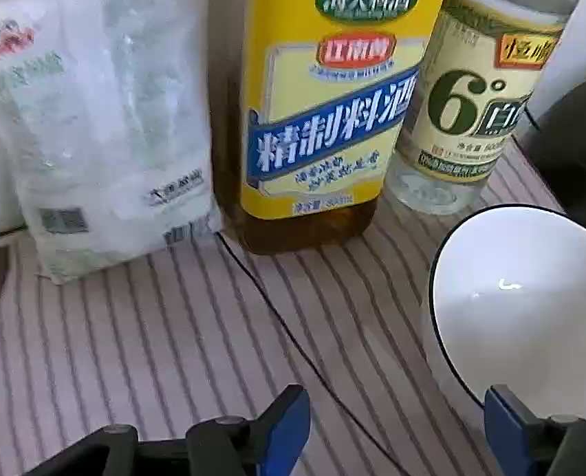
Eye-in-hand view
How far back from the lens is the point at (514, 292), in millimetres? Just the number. 242
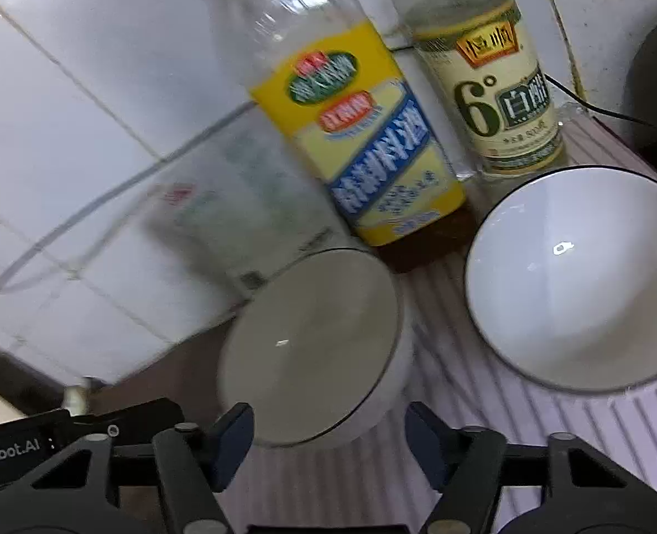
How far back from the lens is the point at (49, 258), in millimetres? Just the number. 316
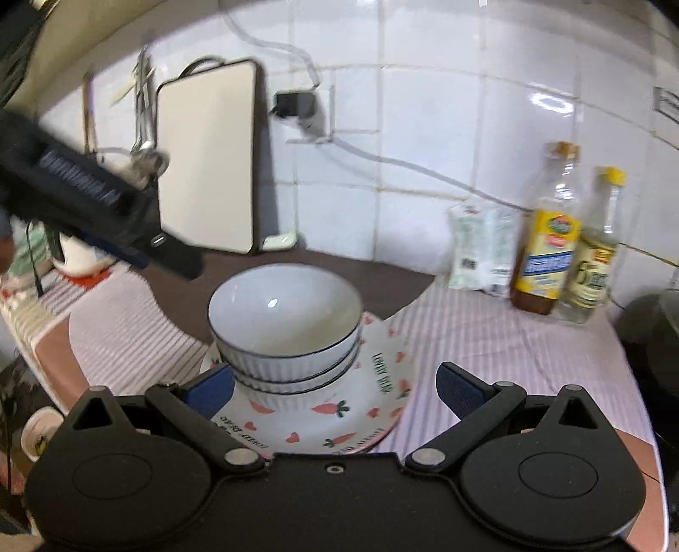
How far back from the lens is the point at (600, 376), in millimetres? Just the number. 297
